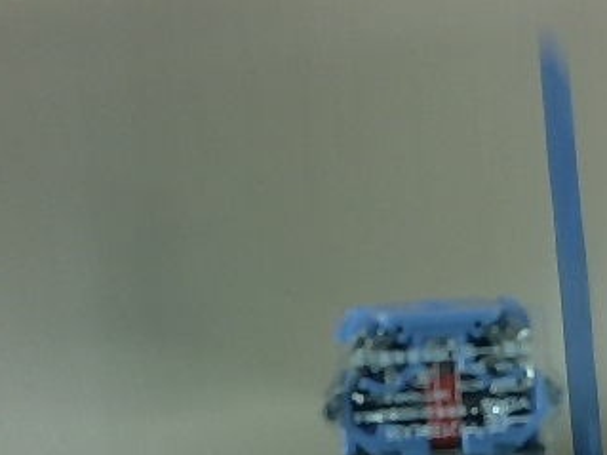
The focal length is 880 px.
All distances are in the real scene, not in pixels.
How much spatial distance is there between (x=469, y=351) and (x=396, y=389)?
0.043ft

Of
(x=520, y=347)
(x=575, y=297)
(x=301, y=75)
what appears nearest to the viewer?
(x=520, y=347)

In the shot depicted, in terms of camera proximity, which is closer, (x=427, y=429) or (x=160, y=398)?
(x=427, y=429)

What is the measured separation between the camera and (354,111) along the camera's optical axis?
0.33m

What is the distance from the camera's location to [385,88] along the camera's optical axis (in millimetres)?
326

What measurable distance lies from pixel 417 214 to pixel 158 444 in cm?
12.6

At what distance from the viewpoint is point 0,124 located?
13.53 inches

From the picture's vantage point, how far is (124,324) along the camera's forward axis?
0.33 meters

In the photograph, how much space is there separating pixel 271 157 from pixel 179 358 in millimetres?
81

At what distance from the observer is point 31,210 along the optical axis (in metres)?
0.34

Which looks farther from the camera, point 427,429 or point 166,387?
point 166,387

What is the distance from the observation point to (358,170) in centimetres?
32.3

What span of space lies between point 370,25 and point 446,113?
4.2 cm

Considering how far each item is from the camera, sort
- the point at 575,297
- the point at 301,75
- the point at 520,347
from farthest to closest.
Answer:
1. the point at 301,75
2. the point at 575,297
3. the point at 520,347

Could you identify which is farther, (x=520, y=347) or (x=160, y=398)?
(x=160, y=398)

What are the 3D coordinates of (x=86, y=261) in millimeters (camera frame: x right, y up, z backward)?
(-79, -13, -333)

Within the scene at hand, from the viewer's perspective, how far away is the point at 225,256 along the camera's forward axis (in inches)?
12.85

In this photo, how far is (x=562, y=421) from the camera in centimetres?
30.3

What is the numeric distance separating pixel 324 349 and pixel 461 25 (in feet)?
0.42

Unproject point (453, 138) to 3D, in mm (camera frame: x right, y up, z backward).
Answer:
(54, 32, -320)

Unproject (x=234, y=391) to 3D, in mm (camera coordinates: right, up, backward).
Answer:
(-25, -60, -320)

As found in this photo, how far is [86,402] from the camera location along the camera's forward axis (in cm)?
32.7

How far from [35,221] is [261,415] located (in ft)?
0.36
